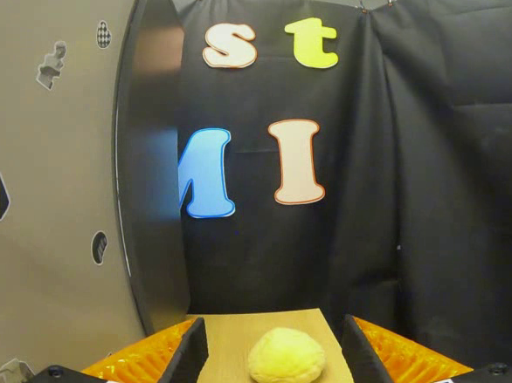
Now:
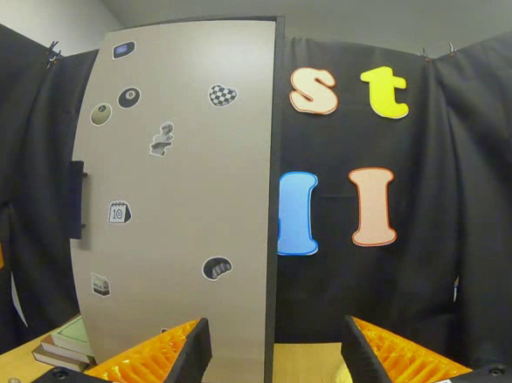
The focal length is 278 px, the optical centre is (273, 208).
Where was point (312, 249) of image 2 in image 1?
[228, 210]
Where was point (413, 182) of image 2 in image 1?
[344, 136]
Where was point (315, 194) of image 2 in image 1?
[229, 150]
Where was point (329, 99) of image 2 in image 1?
[247, 53]
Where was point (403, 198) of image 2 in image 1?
[331, 152]
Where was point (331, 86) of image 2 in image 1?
[250, 40]
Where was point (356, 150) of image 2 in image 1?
[276, 102]
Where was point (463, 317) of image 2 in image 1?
[407, 283]
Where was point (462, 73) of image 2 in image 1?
[400, 21]
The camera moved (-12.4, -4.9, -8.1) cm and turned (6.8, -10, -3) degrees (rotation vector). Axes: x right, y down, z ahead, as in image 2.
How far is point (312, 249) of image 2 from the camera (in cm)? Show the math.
Same point in image 1: (228, 210)
Lens distortion: too large to triangulate
Depth by eye ≈ 94.5 cm
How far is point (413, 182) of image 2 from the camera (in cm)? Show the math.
Same point in image 1: (344, 136)
Lens distortion: too large to triangulate
Depth by eye ≈ 94.2 cm
